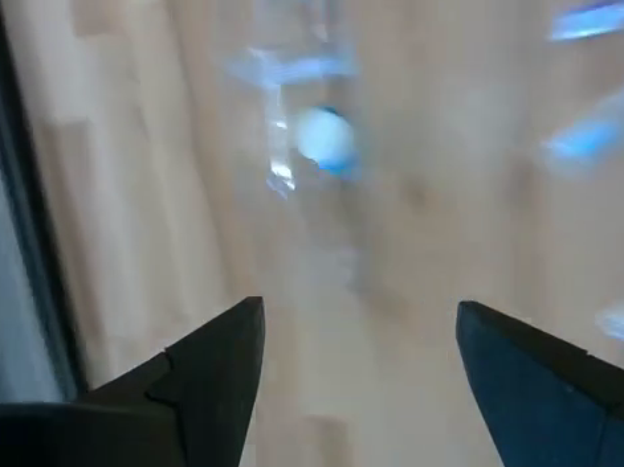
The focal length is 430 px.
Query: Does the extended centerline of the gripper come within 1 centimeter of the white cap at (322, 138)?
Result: Nope
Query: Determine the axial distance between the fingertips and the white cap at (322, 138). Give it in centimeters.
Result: 24
